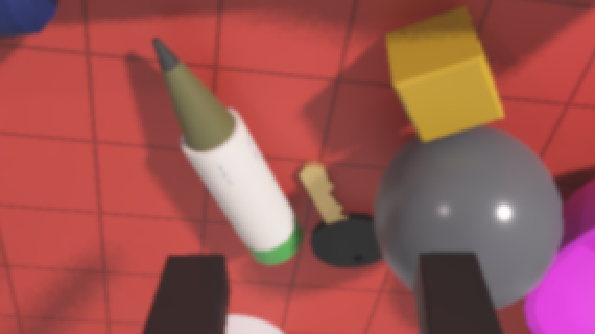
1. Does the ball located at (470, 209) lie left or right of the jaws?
right
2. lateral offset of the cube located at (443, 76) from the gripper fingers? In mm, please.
right: 29 mm
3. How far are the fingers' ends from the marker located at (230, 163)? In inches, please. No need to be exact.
3 in
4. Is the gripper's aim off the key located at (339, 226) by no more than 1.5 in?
no
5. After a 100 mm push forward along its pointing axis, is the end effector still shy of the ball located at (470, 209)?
no
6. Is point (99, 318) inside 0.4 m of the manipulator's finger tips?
yes
